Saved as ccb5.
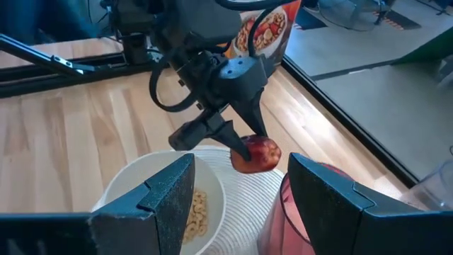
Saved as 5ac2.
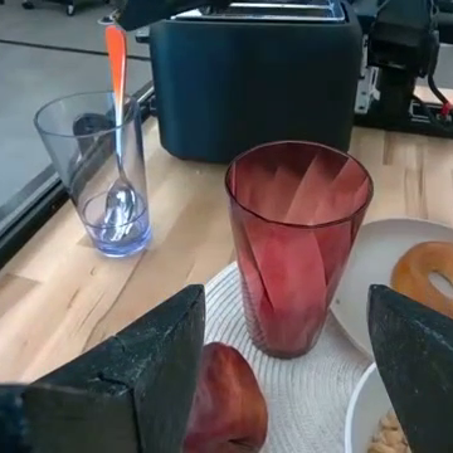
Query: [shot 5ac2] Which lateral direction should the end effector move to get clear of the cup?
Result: left
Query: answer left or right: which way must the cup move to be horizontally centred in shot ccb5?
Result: left
